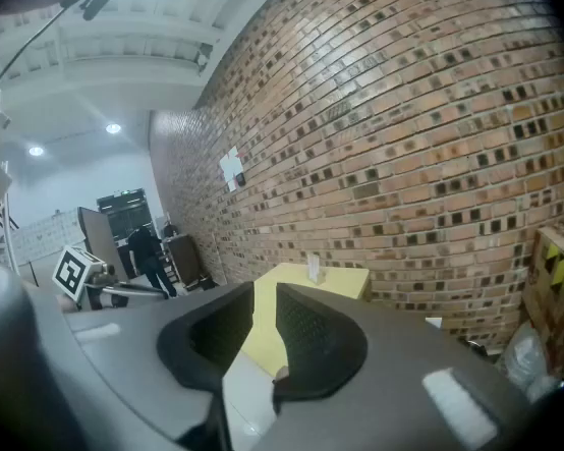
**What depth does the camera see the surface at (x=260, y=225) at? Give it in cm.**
117.4cm

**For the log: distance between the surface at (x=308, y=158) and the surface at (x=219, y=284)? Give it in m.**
2.530m

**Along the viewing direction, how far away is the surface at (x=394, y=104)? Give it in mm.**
409mm

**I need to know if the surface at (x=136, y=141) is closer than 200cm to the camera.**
no

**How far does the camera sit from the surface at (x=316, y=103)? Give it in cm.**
58.7cm

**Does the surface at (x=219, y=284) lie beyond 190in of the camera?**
no

